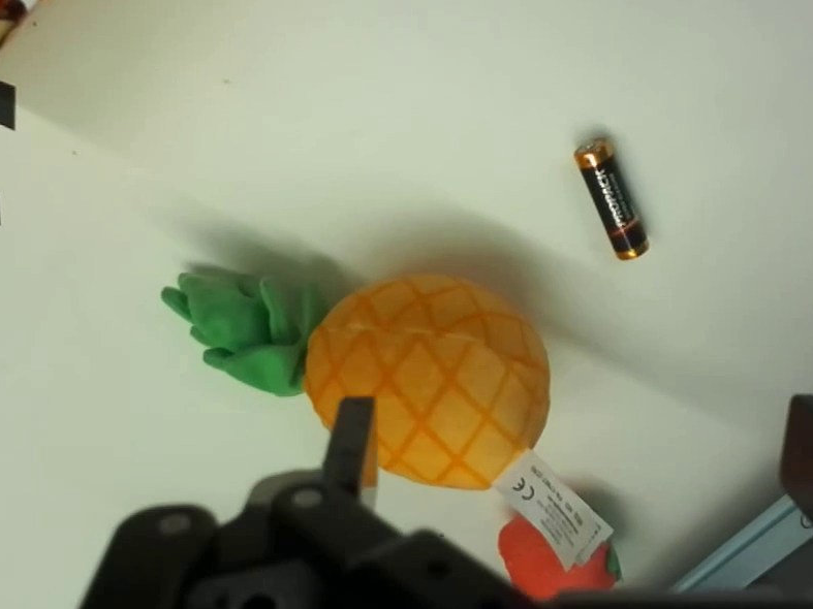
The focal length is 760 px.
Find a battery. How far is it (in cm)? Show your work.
Pixel: (613, 197)
Endpoints: (588, 139), (638, 256)
Size in the image = √((638 − 588)² + (256 − 139)²) = 127 px
Physical size ≈ 5.1 cm
Depth = focal length × physical size ÷ size in the image = 760 × 5.1 ÷ 127 = 30.5 cm
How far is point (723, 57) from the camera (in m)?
0.270
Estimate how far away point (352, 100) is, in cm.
30.0
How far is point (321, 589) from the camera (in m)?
0.107
